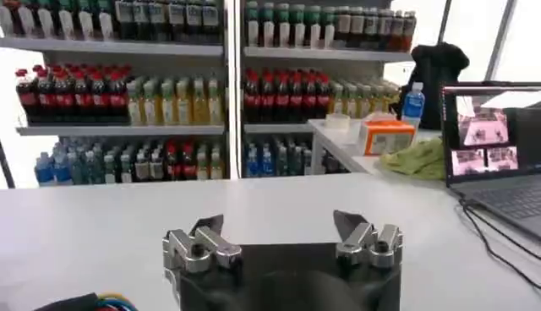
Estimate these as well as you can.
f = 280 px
How far into the scene is the point at x=494, y=292, counting from the camera? Answer in a sentence.
The camera is 14.5 inches from the point at x=494, y=292.
Check whether the distance from the camera to the point at x=95, y=228 exceeds 31 inches.
No
How far from the point at x=95, y=228 is the point at x=438, y=243? Answer in a sentence.
They're about 22.4 inches apart.
